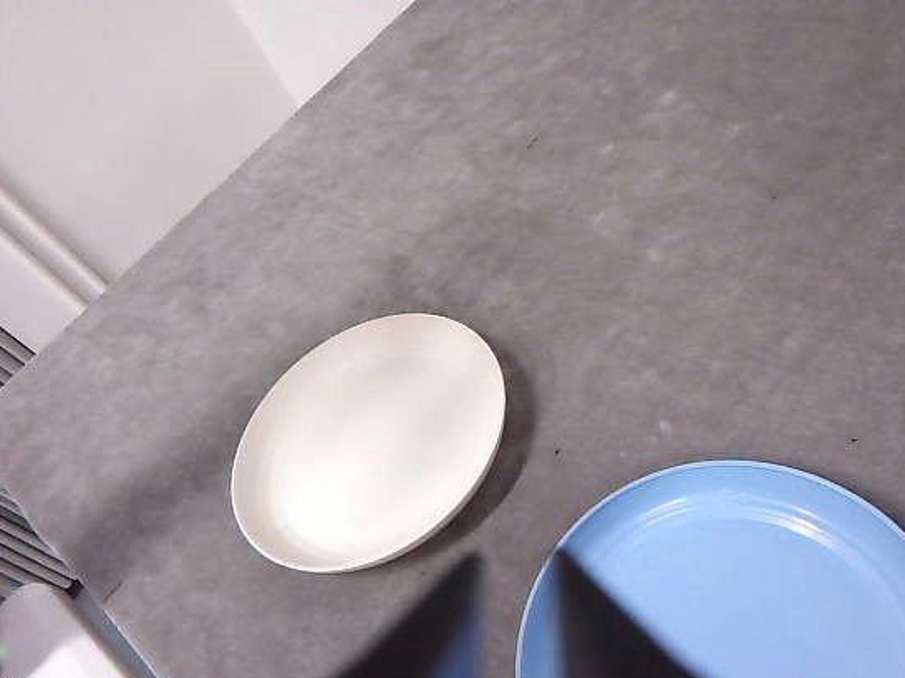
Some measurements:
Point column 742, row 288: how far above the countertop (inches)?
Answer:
approx. 0.0 inches
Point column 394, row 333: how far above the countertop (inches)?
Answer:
approx. 0.7 inches
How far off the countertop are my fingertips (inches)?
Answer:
approx. 10.6 inches
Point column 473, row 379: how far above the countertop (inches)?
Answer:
approx. 0.6 inches
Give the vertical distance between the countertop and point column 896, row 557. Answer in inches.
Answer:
approx. 0.6 inches
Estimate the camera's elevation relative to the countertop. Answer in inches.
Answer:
approx. 15.0 inches
